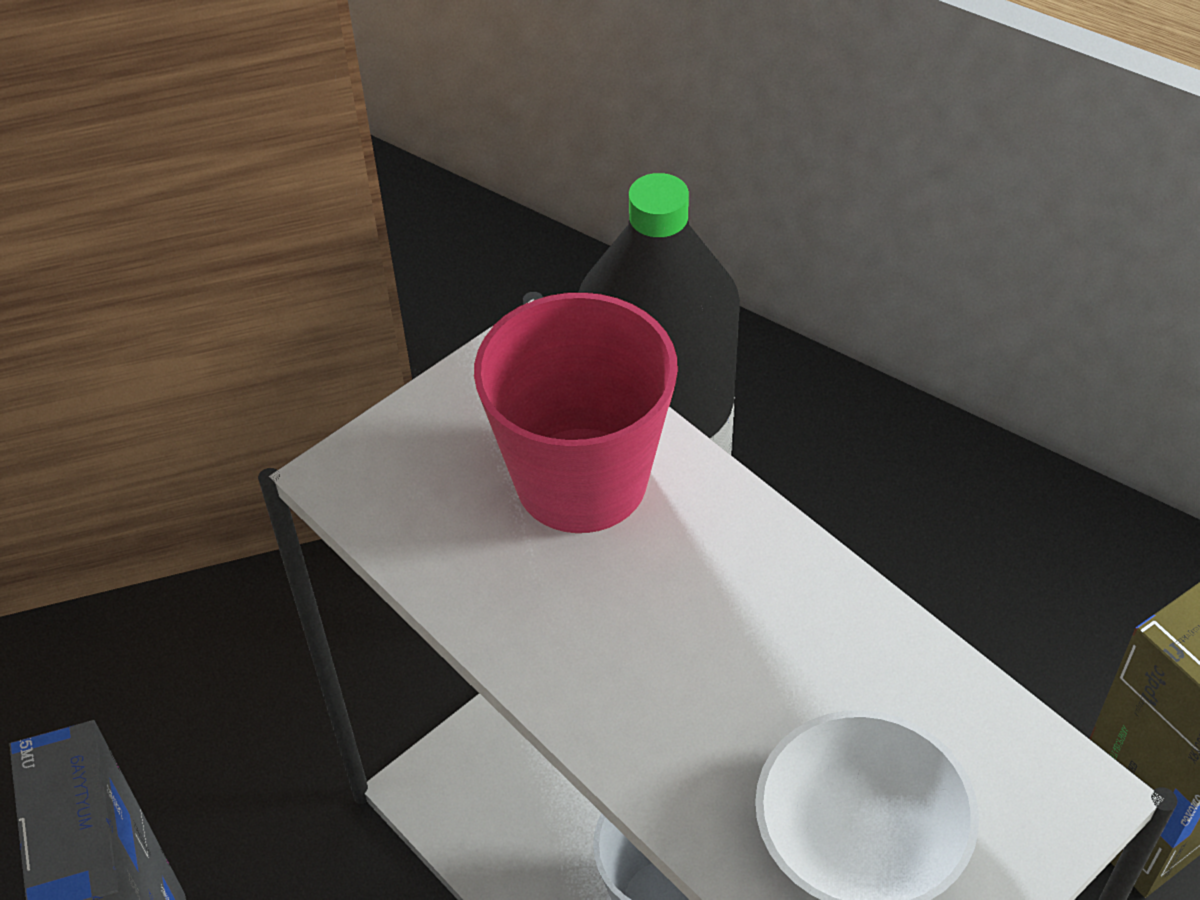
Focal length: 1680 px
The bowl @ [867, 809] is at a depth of 633 millimeters.
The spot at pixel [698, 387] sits 904 millimeters from the camera.
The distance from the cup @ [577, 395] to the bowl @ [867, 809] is 221 millimeters.
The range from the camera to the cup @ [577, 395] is 739 millimeters.
